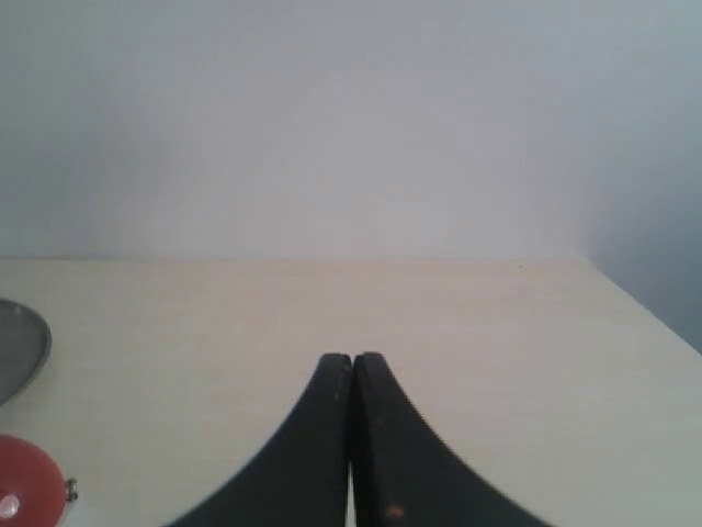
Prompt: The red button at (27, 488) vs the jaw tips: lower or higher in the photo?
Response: lower

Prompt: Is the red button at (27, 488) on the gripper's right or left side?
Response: left

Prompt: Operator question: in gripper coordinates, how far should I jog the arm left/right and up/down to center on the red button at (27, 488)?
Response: left: 11.2 centimeters; down: 7.2 centimeters

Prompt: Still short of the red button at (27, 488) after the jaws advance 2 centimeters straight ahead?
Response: yes

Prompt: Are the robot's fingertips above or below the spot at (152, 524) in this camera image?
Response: above

